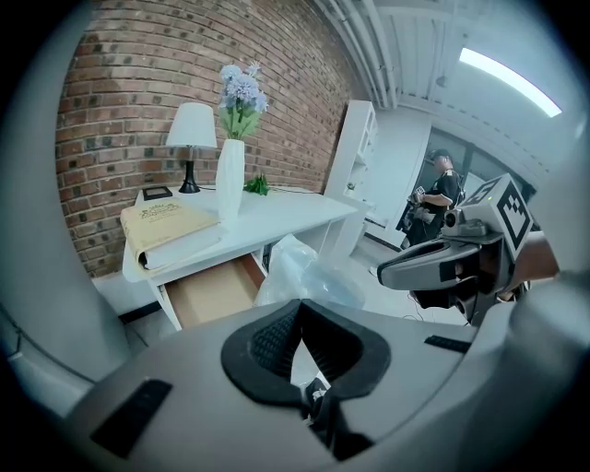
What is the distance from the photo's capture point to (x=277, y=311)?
8.5 centimetres

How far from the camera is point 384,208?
2.43 m

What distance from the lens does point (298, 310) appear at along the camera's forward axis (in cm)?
9.5

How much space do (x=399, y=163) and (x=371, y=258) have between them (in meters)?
1.87

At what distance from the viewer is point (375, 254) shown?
203.6 cm

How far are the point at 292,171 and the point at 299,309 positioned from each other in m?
1.27

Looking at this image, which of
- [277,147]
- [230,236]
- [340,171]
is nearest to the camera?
[230,236]

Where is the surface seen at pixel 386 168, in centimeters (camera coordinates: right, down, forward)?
(169.6, -124.4, 221.3)

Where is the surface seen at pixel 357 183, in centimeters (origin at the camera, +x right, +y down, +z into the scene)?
(94.3, -78.3, 199.8)

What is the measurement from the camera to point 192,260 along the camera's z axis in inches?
8.36

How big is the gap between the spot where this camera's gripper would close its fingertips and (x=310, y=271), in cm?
2.4

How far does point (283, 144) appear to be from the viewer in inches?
37.99

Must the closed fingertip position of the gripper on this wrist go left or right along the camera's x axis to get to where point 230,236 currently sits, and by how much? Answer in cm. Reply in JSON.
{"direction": "left", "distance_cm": 16.2}

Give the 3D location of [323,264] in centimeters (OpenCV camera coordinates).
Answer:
(2.5, 2.8, 12.9)

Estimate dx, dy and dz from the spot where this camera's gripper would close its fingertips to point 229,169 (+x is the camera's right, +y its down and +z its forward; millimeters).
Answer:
(-176, -216, 199)

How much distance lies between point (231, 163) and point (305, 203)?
52.1 cm

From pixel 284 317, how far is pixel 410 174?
3097 mm

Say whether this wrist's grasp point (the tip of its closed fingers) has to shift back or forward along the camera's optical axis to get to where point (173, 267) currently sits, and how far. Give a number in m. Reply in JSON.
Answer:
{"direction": "forward", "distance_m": 0.076}

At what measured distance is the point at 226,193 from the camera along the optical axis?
0.33m

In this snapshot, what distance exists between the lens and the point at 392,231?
2450 mm

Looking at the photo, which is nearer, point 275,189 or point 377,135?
point 275,189

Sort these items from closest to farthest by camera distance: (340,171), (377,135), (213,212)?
(213,212) → (340,171) → (377,135)

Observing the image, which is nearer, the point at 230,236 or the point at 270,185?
the point at 230,236

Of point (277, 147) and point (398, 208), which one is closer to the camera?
point (277, 147)

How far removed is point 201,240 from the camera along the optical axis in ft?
0.74

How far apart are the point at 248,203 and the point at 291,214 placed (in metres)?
0.18

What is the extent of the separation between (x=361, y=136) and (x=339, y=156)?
1.125 ft
